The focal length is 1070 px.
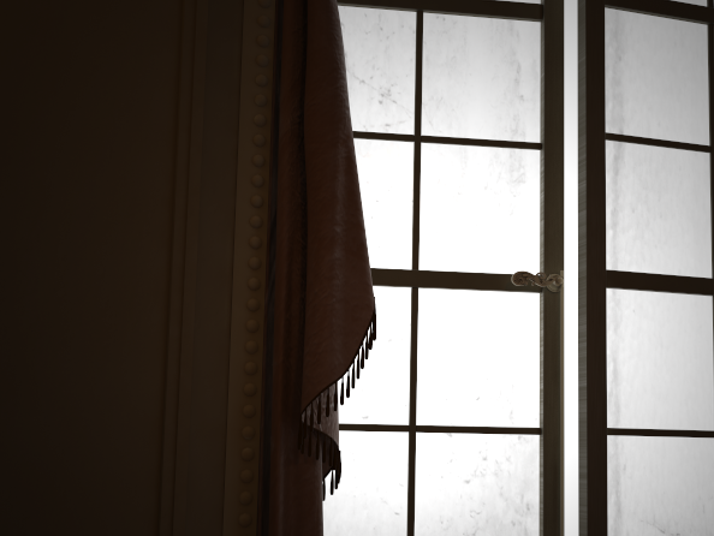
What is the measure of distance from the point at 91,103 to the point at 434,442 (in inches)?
37.8

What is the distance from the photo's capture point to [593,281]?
219 cm

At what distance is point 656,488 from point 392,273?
72 centimetres

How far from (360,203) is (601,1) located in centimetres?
79

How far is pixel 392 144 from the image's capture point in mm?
2335

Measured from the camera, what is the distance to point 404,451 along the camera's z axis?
7.30ft

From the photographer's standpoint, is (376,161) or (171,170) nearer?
(171,170)

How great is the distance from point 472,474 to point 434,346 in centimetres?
28

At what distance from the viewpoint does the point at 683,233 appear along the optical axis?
7.52ft

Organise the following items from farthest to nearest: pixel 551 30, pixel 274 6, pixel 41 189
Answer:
pixel 551 30 → pixel 274 6 → pixel 41 189

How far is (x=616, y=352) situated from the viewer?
2202 millimetres

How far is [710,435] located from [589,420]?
0.99ft

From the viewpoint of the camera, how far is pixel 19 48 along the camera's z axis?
189 centimetres

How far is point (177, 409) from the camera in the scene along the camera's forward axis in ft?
6.18

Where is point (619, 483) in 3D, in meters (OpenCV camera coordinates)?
(0.54, 0.45, 2.16)

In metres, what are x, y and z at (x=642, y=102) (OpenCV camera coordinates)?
(0.62, -0.36, 2.32)

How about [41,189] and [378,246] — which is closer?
[41,189]

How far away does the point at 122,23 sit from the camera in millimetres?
1972

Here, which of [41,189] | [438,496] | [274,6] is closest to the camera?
[41,189]

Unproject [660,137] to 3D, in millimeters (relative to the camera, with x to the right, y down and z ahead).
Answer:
(665, -286, 2316)

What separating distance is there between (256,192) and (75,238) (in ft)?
1.11

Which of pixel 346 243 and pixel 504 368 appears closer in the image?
pixel 346 243

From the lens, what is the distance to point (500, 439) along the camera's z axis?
225cm
